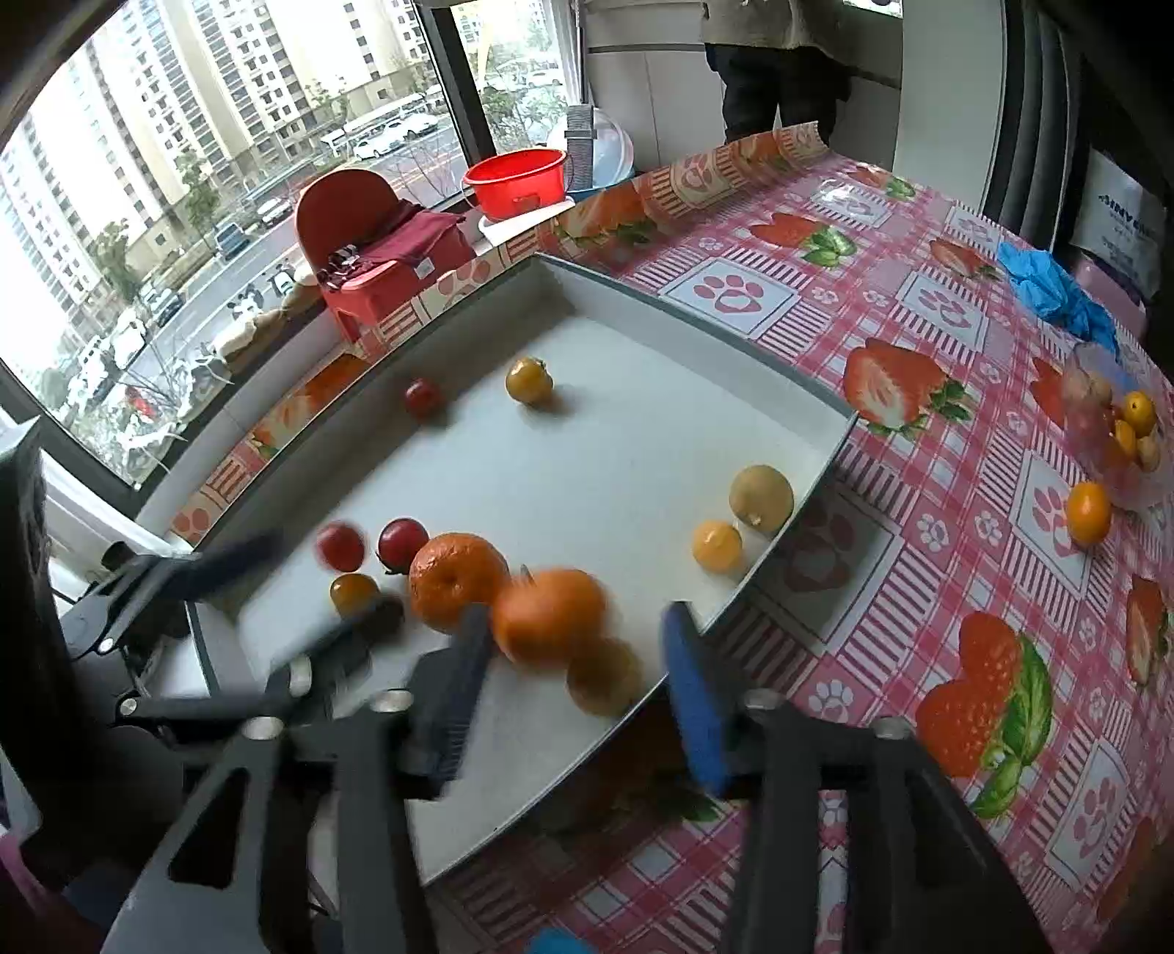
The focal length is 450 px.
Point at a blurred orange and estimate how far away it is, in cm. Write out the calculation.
Location: (549, 615)
Edges: (550, 569), (550, 668)
Apparent size = 668 - 569 = 99 px
Actual size: about 2.8 cm
Depth = focal length * actual size / apparent size = 450 * 2.8 / 99 = 12.7 cm
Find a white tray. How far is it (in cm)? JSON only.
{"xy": [777, 388], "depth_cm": 19.0}
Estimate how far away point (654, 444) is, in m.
0.209
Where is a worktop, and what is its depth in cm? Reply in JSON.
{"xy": [916, 514], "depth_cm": 16.8}
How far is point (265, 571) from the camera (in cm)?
21.2
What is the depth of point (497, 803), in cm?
14.2
